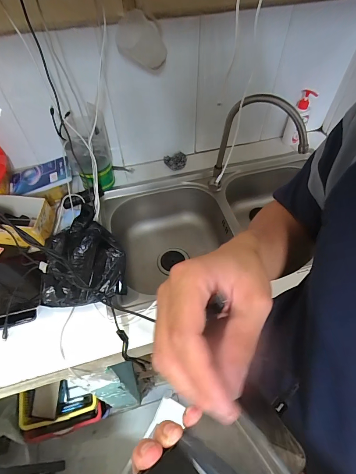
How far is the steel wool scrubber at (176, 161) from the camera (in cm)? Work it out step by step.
Opposite edges: (164, 163), (186, 156)
Actual size ≈ 7.8 cm
Size in the image = √((186 - 164)² + (163 - 156)²) = 23 px
Focal length ≈ 280 px
Depth = focal length · actual size / size in the image = 280 · 7.8 / 23 = 95.0 cm
